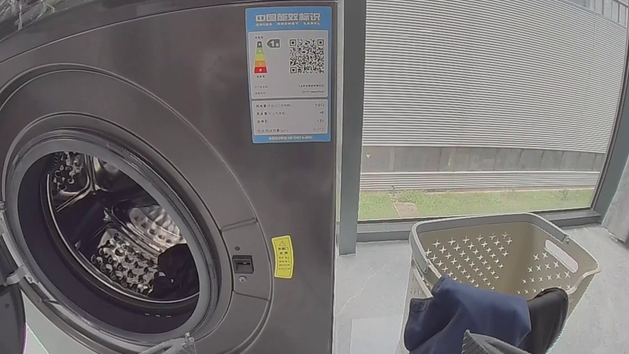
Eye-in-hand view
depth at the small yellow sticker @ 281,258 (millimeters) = 288
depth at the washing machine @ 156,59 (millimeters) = 202
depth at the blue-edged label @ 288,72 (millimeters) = 213
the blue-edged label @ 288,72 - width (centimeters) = 6.6
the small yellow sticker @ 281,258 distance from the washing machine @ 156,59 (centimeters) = 21.7
